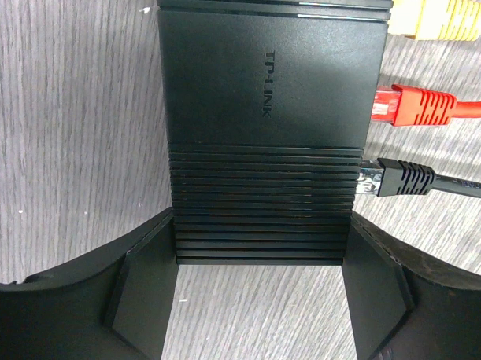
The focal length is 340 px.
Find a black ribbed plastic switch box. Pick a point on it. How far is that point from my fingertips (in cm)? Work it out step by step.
Where the fingertips would meet: at (257, 214), depth ≈ 14.9 cm
Black ribbed plastic switch box: at (273, 45), depth ≈ 9.5 cm
Forward = object depth - fingertip depth = 9.5 - 14.9 = -5.4 cm
Right of the fingertips ≈ 0.6 cm
Down from the fingertips ≈ -5.4 cm
Straight-line distance = √(forward² + right² + down²) = √((-5.4)² + 0.6² + (-5.4)²) = 7.7 cm
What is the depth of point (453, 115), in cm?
12.4
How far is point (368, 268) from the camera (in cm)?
10.2
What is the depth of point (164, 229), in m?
0.119
